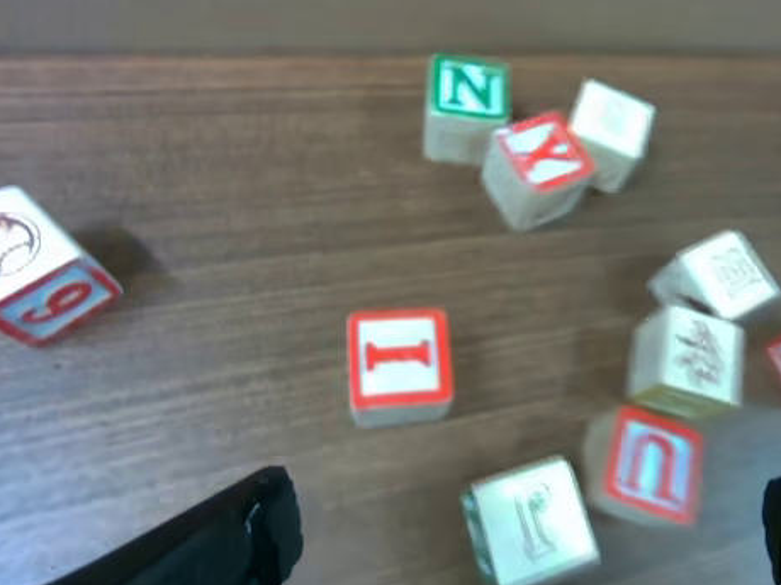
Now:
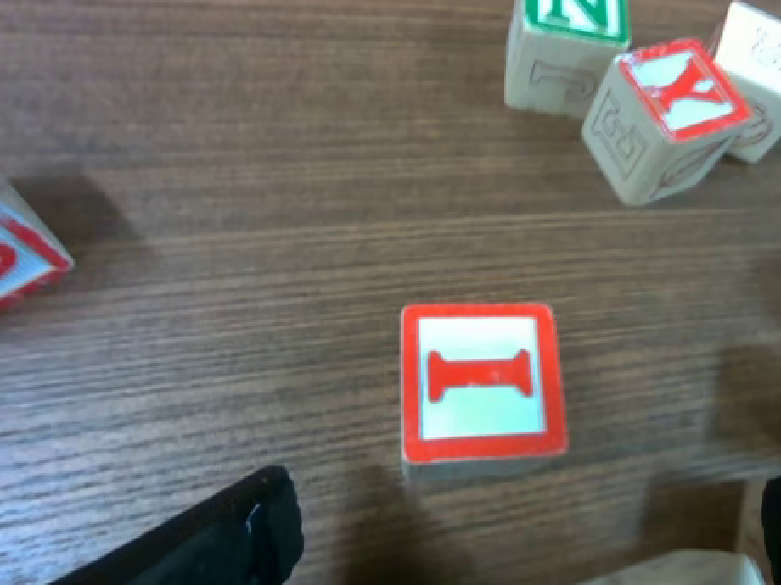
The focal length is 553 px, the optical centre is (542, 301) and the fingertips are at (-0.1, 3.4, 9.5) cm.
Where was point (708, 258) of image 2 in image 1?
[573, 267]
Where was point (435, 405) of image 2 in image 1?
[370, 375]
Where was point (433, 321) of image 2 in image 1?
[368, 322]
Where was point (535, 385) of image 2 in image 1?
[433, 361]
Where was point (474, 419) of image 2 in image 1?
[395, 383]
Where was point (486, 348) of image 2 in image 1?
[402, 339]
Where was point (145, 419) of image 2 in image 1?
[181, 393]
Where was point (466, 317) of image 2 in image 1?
[389, 319]
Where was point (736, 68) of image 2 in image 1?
[586, 133]
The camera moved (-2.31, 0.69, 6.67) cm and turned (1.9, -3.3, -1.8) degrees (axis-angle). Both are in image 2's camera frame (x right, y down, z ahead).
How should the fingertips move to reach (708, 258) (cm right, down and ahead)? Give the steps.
In image 1: (573, 267)
Lens distortion: small
Without the rotation = (573, 267) rotated by (-1.9, 3.3, 1.8) degrees = (606, 287)
Shift in x = 606 - 708 = -102 px
Pixels from centre = 606 - 542 = 64 px
Depth = (focal length · move right - pixels from centre · move ahead) / shift = (553 · (-2.31) - 64 · 6.67) / (-102) = (-1277.43 - 426.88) / (-102) = -1704.31 / (-102) = 16.7 cm
Right of the camera = (x - centre x) · depth / focal length = (708 - 542) · 16.7 / 553 = 5.0 cm
Down from the camera = (y - centre y) · depth / focal length = (258 - 301) · 16.7 / 553 = -1.3 cm
From the fingertips = (right, down, depth) - fingertips = (5.0, -1.3, 16.7) - (-0.1, 3.4, 9.5) = (5.1, -4.7, 7.2) cm
Between the fingers? no
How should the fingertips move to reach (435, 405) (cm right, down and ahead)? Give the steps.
In image 1: (370, 375)
Lens distortion: small
Without the rotation = (370, 375) rotated by (-1.9, 3.3, 1.8) degrees = (401, 388)
Shift in x = 401 - 435 = -34 px
Pixels from centre = 401 - 542 = -141 px
Depth = (focal length · move right - pixels from centre · move ahead) / shift = (553 · (-2.31) - (-141) · 6.67) / (-34) = (-1277.43 - (-940.47)) / (-34) = -336.96 / (-34) = 9.9 cm
Right of the camera = (x - centre x) · depth / focal length = (435 - 542) · 9.9 / 553 = -1.9 cm
Down from the camera = (y - centre y) · depth / focal length = (405 - 301) · 9.9 / 553 = 1.9 cm
From the fingertips = (right, down, depth) - fingertips = (-1.9, 1.9, 9.9) - (-0.1, 3.4, 9.5) = (-1.8, -1.5, 0.4) cm
Between the fingers? maybe
